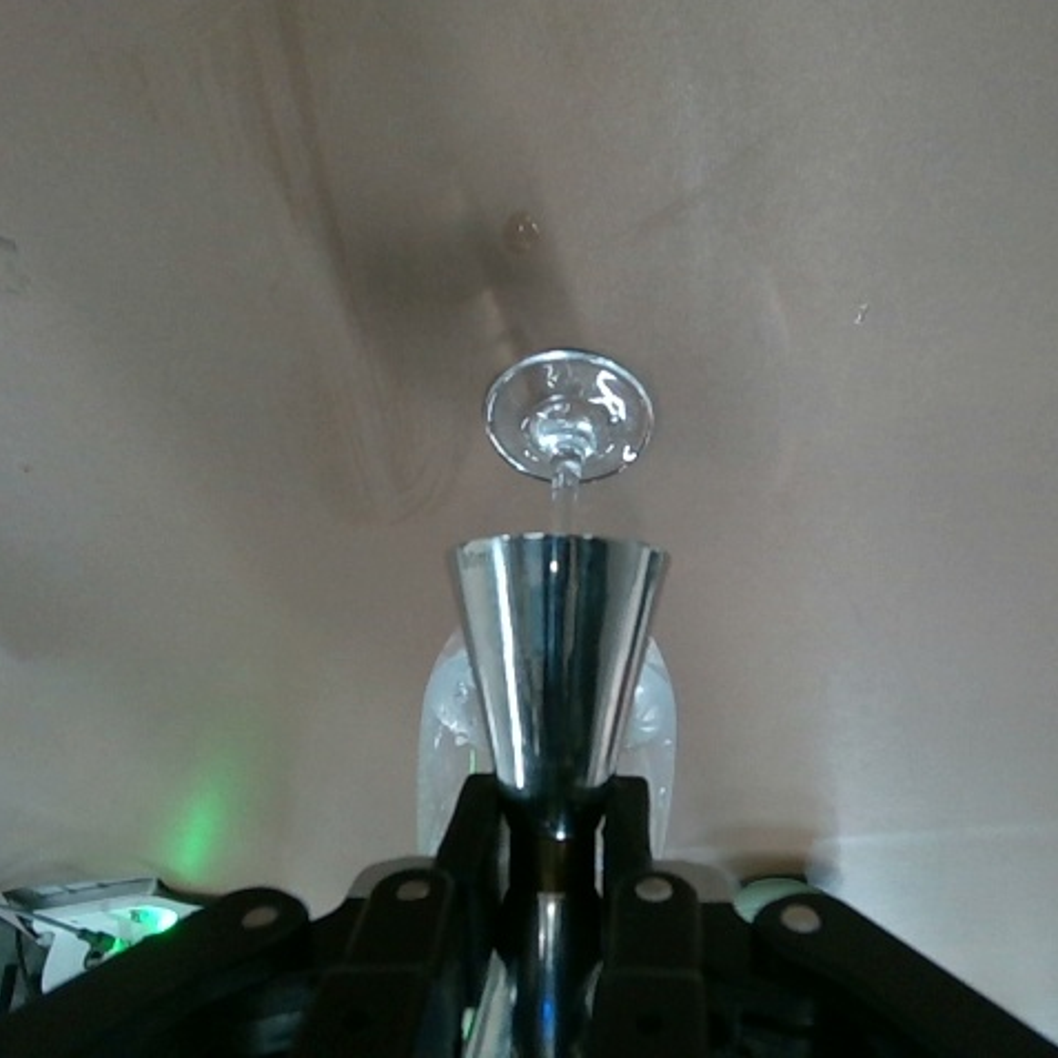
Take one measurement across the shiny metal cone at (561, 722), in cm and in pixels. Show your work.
Real size ~ 5.1 cm
Opposite edges: (561, 535), (561, 837)
Apparent size = 837 - 535 = 302 px
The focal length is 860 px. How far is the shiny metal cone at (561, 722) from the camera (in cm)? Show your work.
Depth = focal length * real size / apparent size = 860 * 5.1 / 302 = 14.5 cm
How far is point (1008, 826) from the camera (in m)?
0.652
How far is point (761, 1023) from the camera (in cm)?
10.7
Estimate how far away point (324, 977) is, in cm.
9.6
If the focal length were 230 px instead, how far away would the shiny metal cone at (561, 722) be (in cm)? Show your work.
Depth = focal length * real size / apparent size = 230 * 5.1 / 302 = 3.9 cm
